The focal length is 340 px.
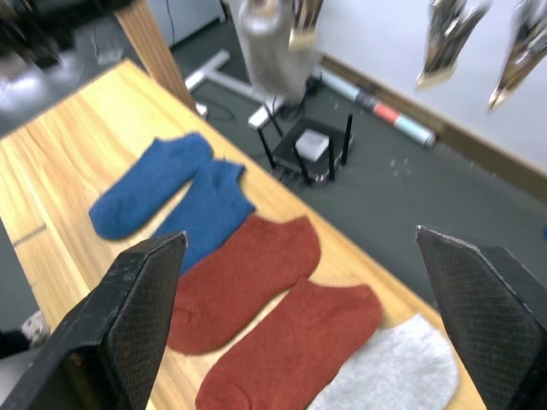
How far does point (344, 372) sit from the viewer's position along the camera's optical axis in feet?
0.88

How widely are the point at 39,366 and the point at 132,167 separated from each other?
42.7 cm

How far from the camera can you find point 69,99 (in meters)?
0.57

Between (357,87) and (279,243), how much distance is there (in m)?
1.08

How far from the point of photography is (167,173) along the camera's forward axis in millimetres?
425

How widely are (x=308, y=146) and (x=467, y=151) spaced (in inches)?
20.21

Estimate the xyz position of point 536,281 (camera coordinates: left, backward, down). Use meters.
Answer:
(-0.052, -0.065, 0.016)

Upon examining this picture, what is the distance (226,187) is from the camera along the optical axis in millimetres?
392

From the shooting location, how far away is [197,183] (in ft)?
1.32

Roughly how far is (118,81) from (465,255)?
62.5cm

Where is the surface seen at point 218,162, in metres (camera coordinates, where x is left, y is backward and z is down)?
(0.069, -0.413, -0.048)

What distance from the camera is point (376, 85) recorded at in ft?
4.00

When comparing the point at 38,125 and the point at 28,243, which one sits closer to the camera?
the point at 28,243

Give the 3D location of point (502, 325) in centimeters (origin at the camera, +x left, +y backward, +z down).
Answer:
(-4.6, -6.6, 2.5)

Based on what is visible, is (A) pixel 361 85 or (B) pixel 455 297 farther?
(A) pixel 361 85

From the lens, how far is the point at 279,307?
313mm

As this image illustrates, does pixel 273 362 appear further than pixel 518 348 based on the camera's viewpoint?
Yes

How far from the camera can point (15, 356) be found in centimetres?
38.0

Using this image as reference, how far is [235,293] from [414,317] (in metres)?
0.17

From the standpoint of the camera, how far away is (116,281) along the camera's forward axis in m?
0.07

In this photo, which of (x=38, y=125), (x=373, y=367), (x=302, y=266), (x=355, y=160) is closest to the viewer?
(x=373, y=367)

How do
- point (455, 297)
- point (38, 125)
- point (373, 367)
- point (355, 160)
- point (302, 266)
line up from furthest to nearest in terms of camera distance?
point (355, 160) > point (38, 125) > point (302, 266) > point (373, 367) > point (455, 297)

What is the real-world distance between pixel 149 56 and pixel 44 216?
28.1 centimetres
